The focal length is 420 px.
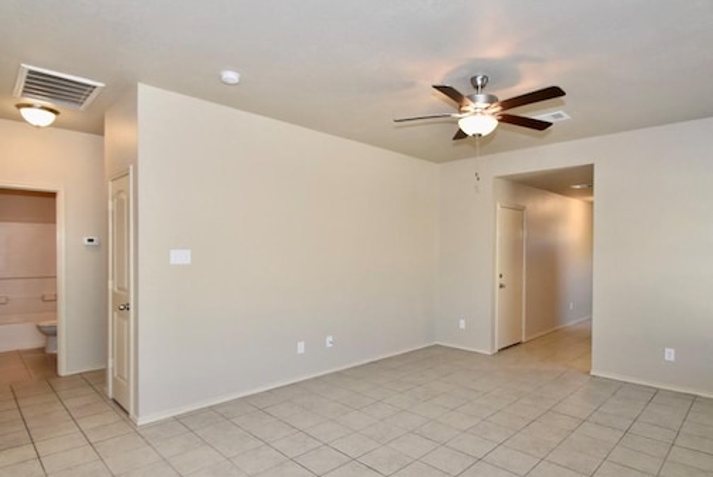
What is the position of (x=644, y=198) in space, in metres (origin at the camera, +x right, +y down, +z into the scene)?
(3.10, -0.43, 4.36)

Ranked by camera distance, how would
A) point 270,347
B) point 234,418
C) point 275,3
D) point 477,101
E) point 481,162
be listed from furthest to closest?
1. point 481,162
2. point 270,347
3. point 234,418
4. point 477,101
5. point 275,3

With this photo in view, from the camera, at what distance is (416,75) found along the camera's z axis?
10.1ft

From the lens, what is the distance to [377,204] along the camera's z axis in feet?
17.8

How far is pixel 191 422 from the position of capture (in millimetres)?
3498

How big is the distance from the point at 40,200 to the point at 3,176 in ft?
7.47

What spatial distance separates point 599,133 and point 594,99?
125cm

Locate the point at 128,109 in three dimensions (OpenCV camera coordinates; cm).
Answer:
(-195, -110, 368)

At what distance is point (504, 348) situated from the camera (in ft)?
19.2

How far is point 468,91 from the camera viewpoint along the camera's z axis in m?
3.35

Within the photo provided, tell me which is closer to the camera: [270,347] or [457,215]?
[270,347]

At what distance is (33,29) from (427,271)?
4.93 m

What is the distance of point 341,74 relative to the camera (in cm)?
313

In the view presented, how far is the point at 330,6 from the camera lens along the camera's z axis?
88.1 inches

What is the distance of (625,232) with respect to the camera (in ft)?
14.7

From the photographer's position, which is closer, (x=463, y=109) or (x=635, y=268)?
(x=463, y=109)

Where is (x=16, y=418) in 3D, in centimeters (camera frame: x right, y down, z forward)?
(-287, 152, 365)

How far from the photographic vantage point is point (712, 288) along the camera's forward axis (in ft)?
12.9

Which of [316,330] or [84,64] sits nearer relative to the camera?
[84,64]

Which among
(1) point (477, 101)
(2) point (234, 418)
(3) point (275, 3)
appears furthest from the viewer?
(2) point (234, 418)

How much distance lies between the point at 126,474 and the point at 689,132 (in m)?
5.61

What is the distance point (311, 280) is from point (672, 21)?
3700mm

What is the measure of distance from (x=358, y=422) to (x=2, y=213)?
20.6 feet
